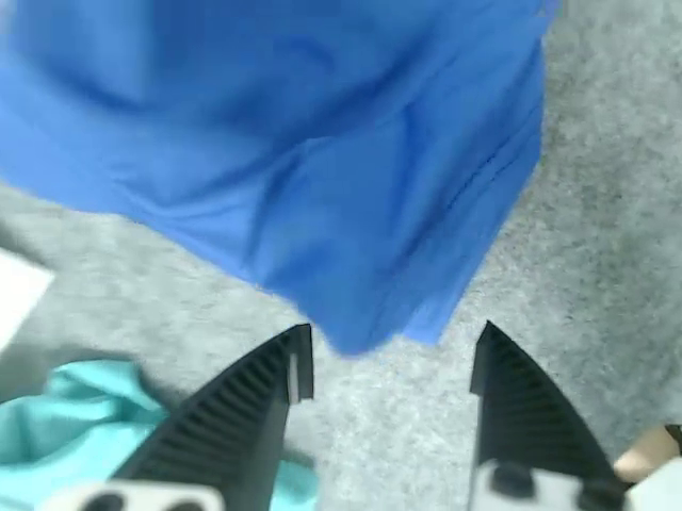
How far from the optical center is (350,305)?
0.169 meters

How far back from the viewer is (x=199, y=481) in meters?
0.081

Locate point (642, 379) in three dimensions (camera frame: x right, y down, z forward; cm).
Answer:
(13.4, 5.4, 21.3)

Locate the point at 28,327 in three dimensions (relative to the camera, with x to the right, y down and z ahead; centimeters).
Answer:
(-14.3, 3.3, 22.3)

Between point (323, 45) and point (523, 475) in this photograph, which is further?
point (323, 45)

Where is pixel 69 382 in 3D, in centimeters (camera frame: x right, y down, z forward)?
(-12.0, 5.6, 21.4)

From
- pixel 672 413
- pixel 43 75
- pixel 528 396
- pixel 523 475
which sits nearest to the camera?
pixel 523 475

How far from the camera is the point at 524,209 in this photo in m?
0.192

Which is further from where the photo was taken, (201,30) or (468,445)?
(468,445)

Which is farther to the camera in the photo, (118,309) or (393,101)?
(118,309)

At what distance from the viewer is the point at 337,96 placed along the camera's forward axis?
15.8 centimetres

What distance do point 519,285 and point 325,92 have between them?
114mm

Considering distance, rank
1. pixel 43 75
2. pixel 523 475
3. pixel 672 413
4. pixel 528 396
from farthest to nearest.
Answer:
pixel 672 413, pixel 43 75, pixel 528 396, pixel 523 475

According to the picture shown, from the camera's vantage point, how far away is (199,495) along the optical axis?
76 millimetres

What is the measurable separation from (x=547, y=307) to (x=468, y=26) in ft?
0.387

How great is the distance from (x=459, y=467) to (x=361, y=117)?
0.176 metres

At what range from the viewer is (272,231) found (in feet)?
0.544

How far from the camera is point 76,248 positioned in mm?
208

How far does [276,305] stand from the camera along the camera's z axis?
0.213 m

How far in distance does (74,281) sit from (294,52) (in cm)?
14.1

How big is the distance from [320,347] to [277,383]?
0.111 metres

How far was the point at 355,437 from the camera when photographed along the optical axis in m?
0.235

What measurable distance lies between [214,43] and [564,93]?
4.87 inches
